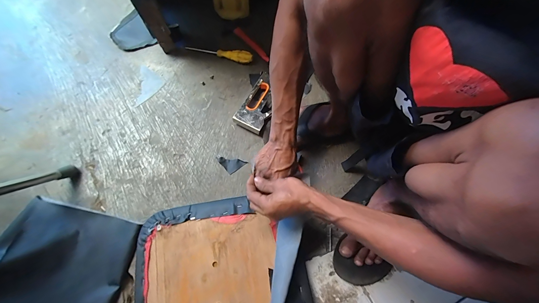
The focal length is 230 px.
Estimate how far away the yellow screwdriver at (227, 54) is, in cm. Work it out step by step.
Edges: (184, 47), (252, 56)
True span across the line of sight ≈ 20.5 cm
Span in the image = √((252 − 184)² + (56 − 47)²) = 69 px
Depth = focal length × true span / span in the image = 230 × 20.5 / 69 = 68.3 cm
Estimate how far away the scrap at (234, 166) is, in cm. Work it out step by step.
Edges: (216, 158), (248, 162)
True span across the line of sight ≈ 8.3 cm
Span in the image = √((248 − 216)² + (162 − 158)²) = 32 px
Depth = focal length × true span / span in the image = 230 × 8.3 / 32 = 59.7 cm
